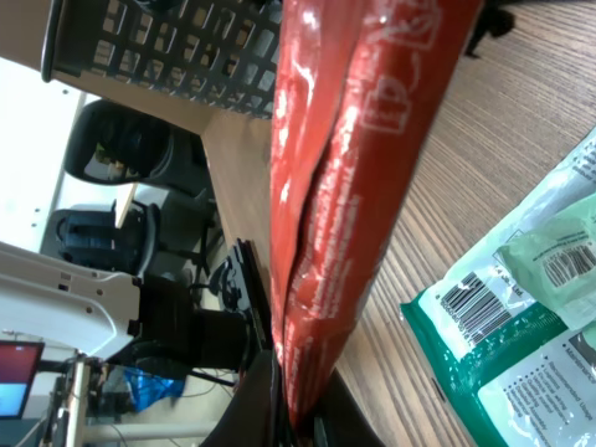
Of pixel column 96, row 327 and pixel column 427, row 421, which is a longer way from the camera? pixel column 96, row 327
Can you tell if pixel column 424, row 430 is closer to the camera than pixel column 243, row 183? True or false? true
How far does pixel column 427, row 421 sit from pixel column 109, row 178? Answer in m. 1.550
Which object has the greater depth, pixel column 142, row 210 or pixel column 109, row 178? pixel column 142, row 210
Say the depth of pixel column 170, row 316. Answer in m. 0.385
